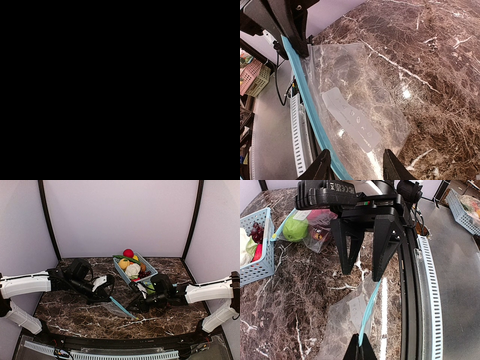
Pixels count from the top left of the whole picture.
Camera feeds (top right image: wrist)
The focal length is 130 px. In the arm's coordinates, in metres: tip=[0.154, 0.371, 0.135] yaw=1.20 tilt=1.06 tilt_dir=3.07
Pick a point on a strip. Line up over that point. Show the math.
Strip: pixel (311, 108)
Spot straight below the gripper: (391, 156)
Error right in the image ≈ -0.025 m
Error up in the image ≈ 0.033 m
Image right, in the arm's axes = (cos(yaw), sin(yaw)) = (cos(1.20), sin(1.20)) = (0.362, 0.932)
Image up, in the arm's axes = (-sin(yaw), cos(yaw)) = (-0.932, 0.362)
Move = error right × image right + error up × image up = -0.025 × (0.362, 0.932) + 0.033 × (-0.932, 0.362) = (-0.040, -0.011) m
Target = tip + move = (0.154, 0.371) + (-0.040, -0.011) = (0.114, 0.360) m
Length of the move = √((-0.040)² + (-0.011)²) = 0.041 m
Lined up before the move (within 0.02 m)? 0.041 ≥ 0.02, so no
